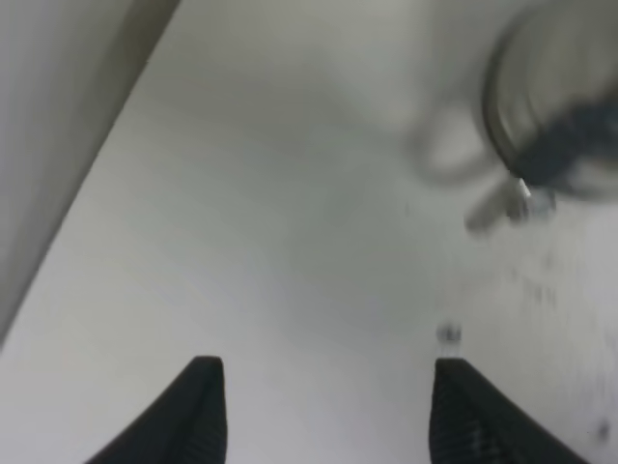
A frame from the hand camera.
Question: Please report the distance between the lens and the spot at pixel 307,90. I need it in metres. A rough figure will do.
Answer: It's 0.28 metres away.

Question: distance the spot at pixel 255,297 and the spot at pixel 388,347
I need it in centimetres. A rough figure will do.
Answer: Approximately 7 centimetres.

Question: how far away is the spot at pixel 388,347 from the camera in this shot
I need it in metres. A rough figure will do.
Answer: The depth is 0.29 metres.

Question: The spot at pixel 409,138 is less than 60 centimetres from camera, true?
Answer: Yep

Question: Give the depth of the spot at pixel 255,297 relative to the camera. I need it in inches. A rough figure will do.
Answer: Depth: 12 inches.

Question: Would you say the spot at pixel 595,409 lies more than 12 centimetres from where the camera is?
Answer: Yep

